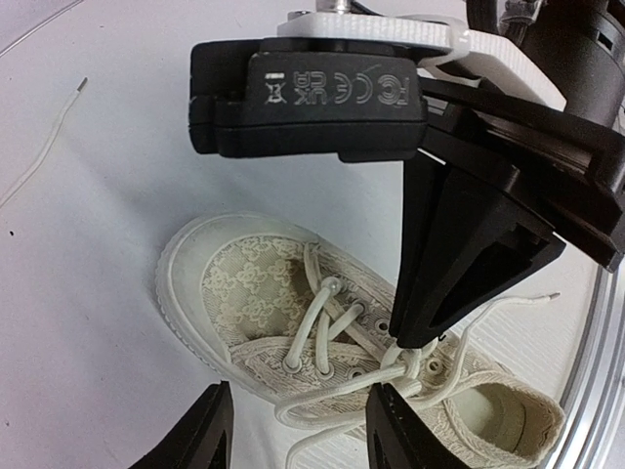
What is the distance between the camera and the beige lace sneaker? Roughly 17.2 centimetres.
